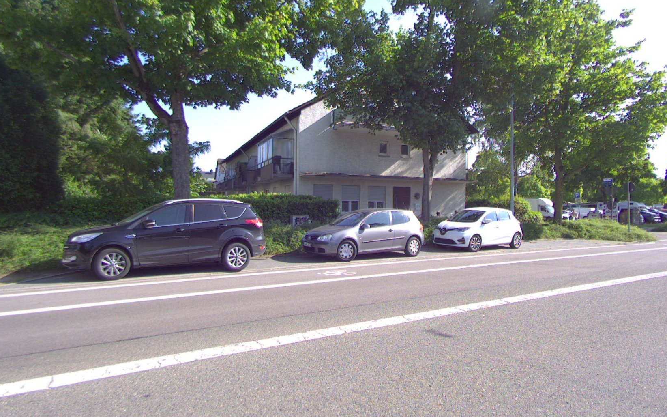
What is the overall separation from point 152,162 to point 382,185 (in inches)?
558

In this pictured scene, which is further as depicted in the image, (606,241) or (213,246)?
(606,241)

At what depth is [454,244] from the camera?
51.7 ft

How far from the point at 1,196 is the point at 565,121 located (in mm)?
23142

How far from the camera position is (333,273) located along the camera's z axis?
353 inches

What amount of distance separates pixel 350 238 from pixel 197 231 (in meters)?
4.43

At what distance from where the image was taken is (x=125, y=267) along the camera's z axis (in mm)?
8612

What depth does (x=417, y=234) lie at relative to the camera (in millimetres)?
13149

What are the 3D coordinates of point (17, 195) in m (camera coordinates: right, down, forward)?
(-10.35, -0.40, 13.00)

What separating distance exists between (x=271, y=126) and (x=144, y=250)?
67.9ft

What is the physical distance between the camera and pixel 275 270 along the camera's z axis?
9.49 m

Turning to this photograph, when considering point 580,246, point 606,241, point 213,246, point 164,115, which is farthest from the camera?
point 606,241

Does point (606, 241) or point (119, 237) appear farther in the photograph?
point (606, 241)

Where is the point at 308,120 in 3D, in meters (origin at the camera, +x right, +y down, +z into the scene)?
(-1.47, -4.92, 23.16)

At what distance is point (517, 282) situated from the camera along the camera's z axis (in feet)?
25.3

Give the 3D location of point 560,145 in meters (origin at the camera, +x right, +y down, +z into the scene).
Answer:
(12.75, -3.39, 22.45)

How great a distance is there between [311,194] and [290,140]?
5.72 m

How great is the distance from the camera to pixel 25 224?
10.6 m

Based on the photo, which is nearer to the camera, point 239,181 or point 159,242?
point 159,242

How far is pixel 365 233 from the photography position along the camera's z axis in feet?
39.1

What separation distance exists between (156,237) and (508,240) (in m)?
13.0

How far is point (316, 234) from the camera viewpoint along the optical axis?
455 inches

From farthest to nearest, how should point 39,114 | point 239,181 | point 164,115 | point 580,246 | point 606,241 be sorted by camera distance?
point 239,181, point 606,241, point 580,246, point 39,114, point 164,115
